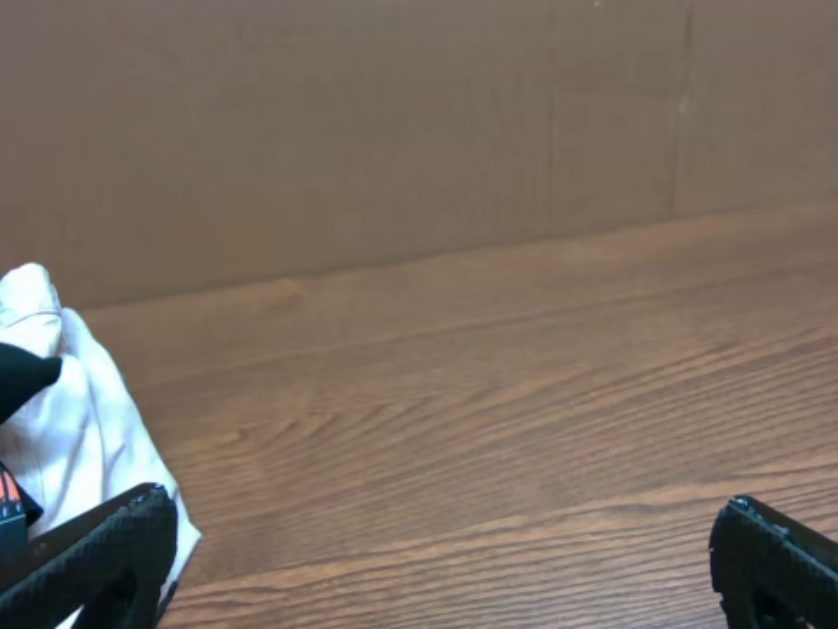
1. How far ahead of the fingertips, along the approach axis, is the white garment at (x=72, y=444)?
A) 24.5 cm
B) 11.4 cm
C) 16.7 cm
C) 16.7 cm
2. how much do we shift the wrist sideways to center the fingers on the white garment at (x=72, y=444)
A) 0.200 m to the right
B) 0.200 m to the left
B) 0.200 m to the left
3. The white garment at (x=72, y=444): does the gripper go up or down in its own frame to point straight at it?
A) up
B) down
B) down
